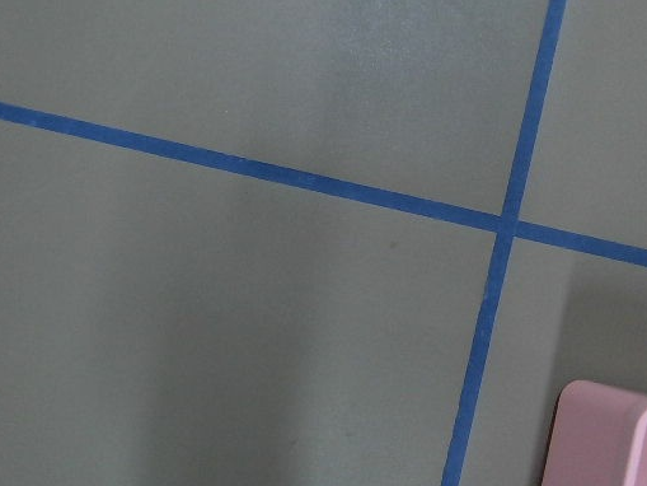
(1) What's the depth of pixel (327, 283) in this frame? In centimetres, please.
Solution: 34.4
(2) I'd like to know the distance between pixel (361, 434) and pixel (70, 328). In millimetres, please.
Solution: 181
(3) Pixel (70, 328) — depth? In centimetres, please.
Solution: 34.5
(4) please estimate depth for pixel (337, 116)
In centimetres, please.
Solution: 34.8
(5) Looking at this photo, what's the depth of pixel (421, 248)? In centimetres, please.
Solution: 34.4
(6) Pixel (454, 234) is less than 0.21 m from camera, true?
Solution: no
